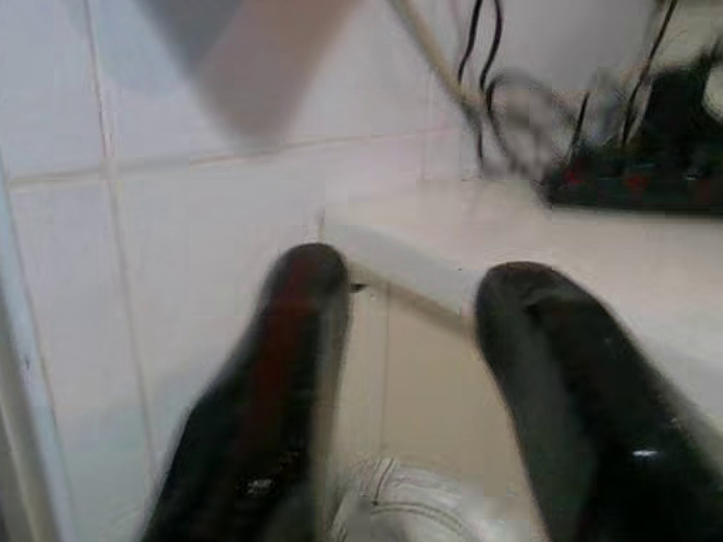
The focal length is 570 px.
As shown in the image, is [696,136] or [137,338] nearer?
[137,338]

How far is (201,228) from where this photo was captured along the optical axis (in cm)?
37.6

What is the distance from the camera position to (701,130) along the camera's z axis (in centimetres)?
52.6

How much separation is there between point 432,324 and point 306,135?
0.159 meters

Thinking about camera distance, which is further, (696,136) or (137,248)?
(696,136)

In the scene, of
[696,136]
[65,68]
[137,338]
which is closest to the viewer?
[65,68]

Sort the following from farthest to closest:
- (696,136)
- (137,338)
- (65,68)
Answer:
1. (696,136)
2. (137,338)
3. (65,68)

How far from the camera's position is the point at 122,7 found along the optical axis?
0.985ft

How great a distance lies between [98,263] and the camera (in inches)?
13.43

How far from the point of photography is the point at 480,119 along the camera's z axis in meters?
0.507

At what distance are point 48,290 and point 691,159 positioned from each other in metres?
0.528

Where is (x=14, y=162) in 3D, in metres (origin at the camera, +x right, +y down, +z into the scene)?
(-0.179, -0.056, 0.297)

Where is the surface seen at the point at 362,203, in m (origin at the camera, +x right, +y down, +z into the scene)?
(0.001, -0.054, 0.456)

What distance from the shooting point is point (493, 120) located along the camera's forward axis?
0.515 metres

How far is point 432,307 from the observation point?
381mm

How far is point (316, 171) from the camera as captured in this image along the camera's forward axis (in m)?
0.420

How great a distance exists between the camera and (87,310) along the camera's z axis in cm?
34.6

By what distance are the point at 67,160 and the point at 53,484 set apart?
0.675 ft

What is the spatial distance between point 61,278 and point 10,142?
0.080 m

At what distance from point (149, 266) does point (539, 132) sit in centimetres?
37.5

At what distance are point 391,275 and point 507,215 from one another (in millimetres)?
155

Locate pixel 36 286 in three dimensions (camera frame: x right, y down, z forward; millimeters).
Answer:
(-182, 8, 324)

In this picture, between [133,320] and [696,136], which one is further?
[696,136]
